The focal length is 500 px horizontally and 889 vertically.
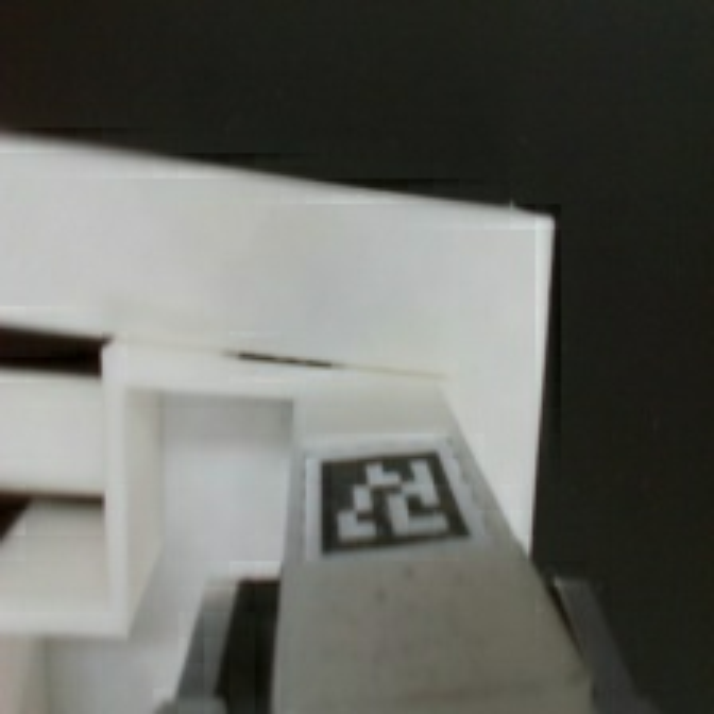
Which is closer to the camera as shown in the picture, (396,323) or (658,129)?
(396,323)

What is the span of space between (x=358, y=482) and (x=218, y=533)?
74 millimetres

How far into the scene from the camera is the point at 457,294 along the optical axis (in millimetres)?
107

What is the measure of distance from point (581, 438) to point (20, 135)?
15.4cm

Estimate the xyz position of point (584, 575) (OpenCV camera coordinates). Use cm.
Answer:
(6.3, 3.6, 14.3)

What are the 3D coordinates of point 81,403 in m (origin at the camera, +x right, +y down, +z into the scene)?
(-0.066, 0.007, 0.119)

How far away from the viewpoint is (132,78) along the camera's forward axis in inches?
5.00

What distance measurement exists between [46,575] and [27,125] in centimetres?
6.3

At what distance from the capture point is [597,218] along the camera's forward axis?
13.3 centimetres

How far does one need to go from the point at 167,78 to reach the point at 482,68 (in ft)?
0.26

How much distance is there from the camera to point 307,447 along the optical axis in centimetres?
8.3

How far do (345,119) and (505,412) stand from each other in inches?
2.26

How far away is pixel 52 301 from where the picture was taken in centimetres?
10.8

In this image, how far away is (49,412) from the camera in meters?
0.12

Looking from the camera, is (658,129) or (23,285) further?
(658,129)

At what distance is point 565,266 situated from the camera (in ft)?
0.44

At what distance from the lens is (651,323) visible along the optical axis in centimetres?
13.6

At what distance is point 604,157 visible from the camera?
0.13 metres

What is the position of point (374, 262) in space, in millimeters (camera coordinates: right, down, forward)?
(3, -11, 106)

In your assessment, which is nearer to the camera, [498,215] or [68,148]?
[498,215]

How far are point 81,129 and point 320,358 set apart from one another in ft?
0.24
